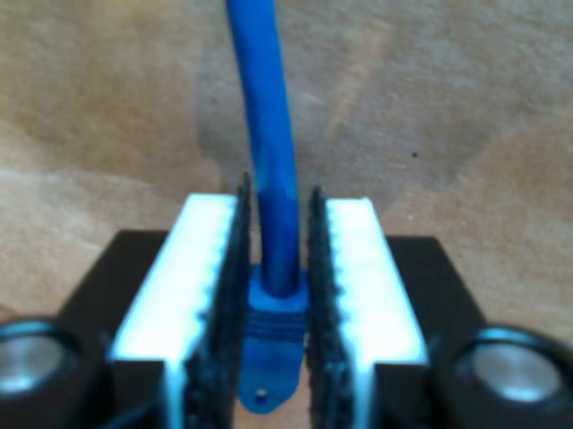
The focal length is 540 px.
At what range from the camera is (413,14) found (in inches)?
3.20

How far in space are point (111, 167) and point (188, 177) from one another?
0.015 m

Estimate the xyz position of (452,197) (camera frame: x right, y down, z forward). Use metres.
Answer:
(0.027, -0.003, 0.094)

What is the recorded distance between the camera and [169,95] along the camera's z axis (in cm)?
9.3

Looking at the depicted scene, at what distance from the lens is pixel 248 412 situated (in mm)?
120

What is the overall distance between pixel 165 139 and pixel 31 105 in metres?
0.025

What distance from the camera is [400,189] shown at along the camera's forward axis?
95mm

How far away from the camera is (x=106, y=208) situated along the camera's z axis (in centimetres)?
10.7

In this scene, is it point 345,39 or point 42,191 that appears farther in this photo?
point 42,191

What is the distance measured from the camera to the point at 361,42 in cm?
8.5

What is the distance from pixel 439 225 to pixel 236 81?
0.043 m

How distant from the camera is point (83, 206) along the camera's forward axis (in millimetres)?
107

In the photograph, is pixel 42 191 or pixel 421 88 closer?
pixel 421 88

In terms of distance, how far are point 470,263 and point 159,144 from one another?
6.0 cm

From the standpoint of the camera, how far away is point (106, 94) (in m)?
0.095

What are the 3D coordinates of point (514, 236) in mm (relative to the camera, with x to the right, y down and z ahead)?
(38, 4, 95)

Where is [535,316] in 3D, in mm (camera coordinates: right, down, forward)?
(45, 19, 102)

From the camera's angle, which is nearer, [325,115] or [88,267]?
[325,115]

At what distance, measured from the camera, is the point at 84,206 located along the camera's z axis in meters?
0.107

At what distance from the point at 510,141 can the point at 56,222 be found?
3.38 inches

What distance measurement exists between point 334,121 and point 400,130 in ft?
0.036
